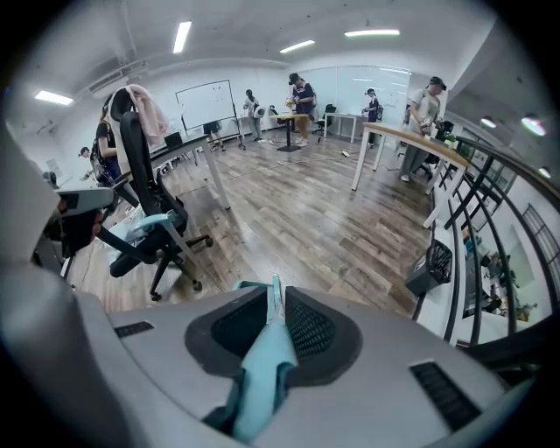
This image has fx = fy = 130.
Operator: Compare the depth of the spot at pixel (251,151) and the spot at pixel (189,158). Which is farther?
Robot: spot at pixel (189,158)
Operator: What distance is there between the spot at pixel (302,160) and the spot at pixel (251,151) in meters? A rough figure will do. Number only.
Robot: 1.3
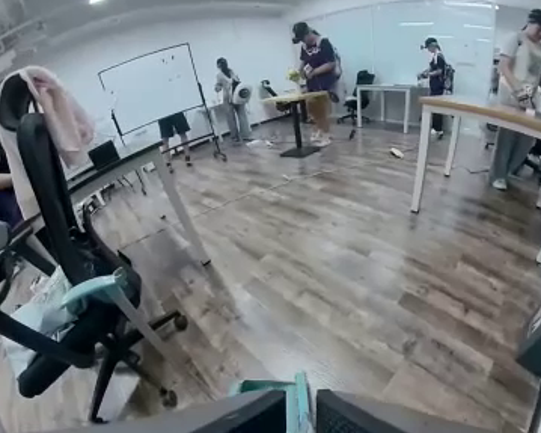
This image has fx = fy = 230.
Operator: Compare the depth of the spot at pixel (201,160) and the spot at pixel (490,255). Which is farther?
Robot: spot at pixel (201,160)
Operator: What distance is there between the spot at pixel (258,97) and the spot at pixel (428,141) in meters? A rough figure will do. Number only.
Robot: 5.1
